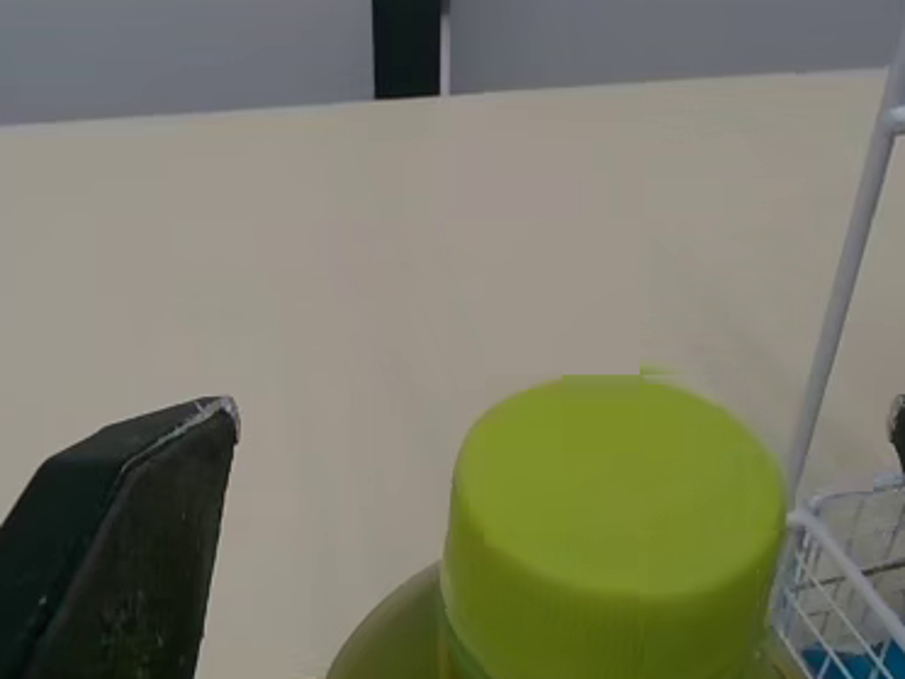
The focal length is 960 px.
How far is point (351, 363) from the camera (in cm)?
34.7
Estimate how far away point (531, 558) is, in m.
0.069
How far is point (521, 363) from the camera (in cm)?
35.1
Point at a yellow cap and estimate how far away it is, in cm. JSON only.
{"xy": [616, 504], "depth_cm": 7.4}
